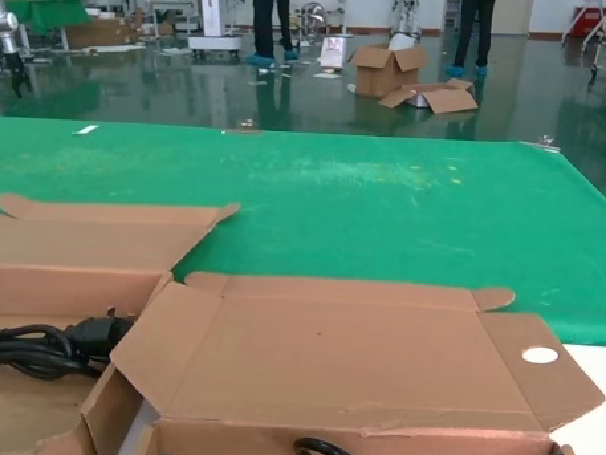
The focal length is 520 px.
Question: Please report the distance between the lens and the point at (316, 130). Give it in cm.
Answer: 329.9

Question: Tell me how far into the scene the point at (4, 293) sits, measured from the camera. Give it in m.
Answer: 0.484

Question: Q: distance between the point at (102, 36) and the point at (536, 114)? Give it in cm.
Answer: 499.8

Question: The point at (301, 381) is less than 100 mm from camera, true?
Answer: nope

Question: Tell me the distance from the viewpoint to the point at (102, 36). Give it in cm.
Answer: 629.2

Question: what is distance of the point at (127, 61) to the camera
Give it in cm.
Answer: 554.6

